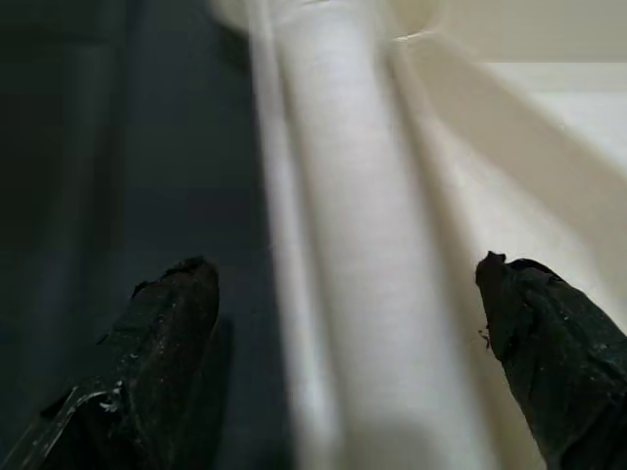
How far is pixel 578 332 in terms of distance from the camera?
0.07 meters

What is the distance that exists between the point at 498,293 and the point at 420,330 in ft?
0.07

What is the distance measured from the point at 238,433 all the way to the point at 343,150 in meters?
0.09

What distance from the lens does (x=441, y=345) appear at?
104mm

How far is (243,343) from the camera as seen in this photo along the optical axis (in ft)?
0.41

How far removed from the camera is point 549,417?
2.87 inches

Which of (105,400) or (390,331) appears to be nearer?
(105,400)

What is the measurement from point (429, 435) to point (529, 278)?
0.04 meters

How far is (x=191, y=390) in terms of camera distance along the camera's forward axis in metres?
0.08

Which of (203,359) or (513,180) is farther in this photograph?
(513,180)

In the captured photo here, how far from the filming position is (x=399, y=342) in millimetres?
103

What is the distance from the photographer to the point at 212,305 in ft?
0.33

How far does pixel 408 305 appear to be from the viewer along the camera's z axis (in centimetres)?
10.7

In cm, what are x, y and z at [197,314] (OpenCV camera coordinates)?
(-2.7, 1.9, 8.9)

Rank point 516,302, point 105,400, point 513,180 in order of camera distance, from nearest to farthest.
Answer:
point 105,400, point 516,302, point 513,180

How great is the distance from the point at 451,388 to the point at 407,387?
0.037 feet

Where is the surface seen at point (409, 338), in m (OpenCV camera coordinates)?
(0.024, 0.028, 0.104)

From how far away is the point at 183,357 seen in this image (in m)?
0.08

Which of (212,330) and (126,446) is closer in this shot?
(126,446)

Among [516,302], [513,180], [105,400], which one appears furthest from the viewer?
[513,180]

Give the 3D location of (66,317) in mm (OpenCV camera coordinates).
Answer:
(-80, 28, 127)

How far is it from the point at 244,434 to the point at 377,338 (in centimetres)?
4.9

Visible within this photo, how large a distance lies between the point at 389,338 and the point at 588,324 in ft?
0.15
